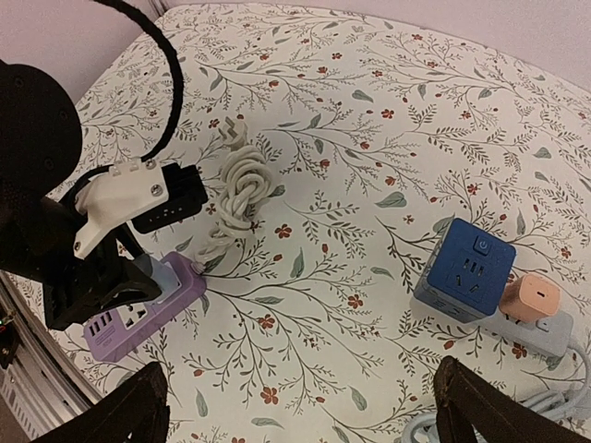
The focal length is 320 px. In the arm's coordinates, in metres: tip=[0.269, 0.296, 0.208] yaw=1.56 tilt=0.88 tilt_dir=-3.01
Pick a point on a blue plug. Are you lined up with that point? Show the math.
Blue plug: at (463, 281)
Going straight down, the gripper lands at: (336, 365)
Gap right in the image ≈ 0.099 m
Gap up in the image ≈ 0.052 m
Image right, in the arm's axes = (cos(yaw), sin(yaw)) = (cos(1.56), sin(1.56)) = (0.011, 1.000)
Image up, in the arm's axes = (-sin(yaw), cos(yaw)) = (-1.000, 0.011)
Move = gap right × image right + gap up × image up = 0.099 × (0.011, 1.000) + 0.052 × (-1.000, 0.011) = (-0.051, 0.100) m
Goal = tip + move = (0.269, 0.296) + (-0.051, 0.100) = (0.218, 0.396) m
Length of the move = √((-0.051)² + 0.100²) = 0.112 m
Lined up (within 0.02 m)? 0.112 ≥ 0.02, so no
